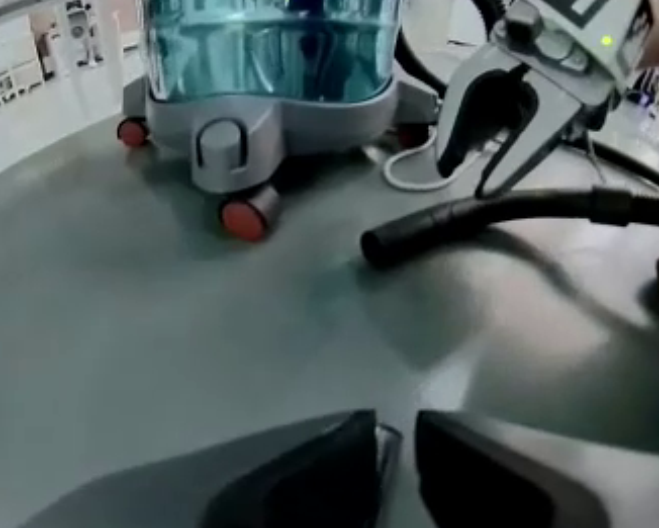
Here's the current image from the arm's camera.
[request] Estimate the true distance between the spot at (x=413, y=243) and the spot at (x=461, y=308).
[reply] 6.7 cm
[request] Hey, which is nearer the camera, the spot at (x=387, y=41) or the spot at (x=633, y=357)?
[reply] the spot at (x=633, y=357)
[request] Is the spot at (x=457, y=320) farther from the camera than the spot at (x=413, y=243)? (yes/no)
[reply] no
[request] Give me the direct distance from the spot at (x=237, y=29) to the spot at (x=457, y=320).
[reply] 29.8 cm
